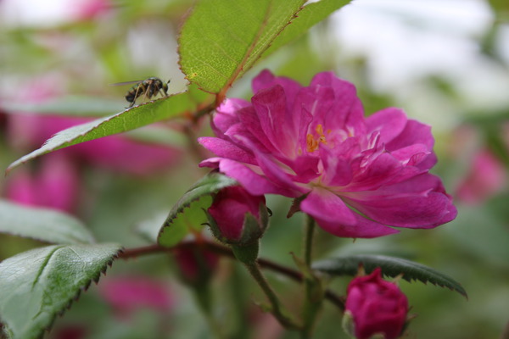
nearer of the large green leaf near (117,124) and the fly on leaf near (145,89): The large green leaf
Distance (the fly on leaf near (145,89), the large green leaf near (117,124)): 0.021 m
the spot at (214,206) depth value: 0.105 m
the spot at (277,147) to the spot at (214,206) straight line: 0.013 m
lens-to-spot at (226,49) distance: 0.107 m
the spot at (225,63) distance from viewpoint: 0.109 m
